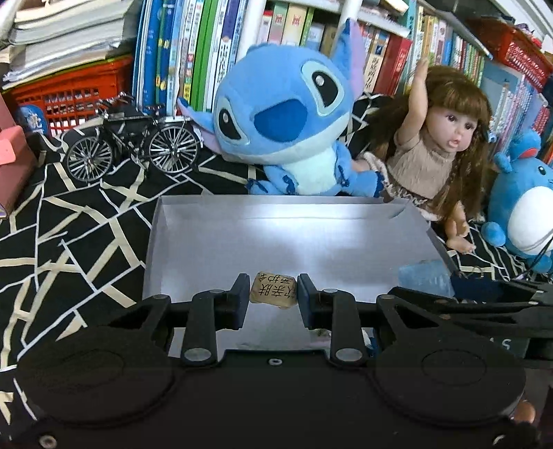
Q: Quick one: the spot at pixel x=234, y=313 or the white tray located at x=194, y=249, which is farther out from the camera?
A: The white tray located at x=194, y=249 is the farther one.
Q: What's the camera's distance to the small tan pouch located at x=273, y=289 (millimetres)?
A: The depth is 139 millimetres.
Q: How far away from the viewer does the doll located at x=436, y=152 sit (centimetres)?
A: Looks like 28.3 centimetres.
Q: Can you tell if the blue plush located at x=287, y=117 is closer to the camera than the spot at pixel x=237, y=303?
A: nope
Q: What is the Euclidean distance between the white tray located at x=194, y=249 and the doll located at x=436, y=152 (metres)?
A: About 0.312 metres, straight-line.
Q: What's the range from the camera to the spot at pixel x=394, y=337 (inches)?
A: Its depth is about 2.5 inches.
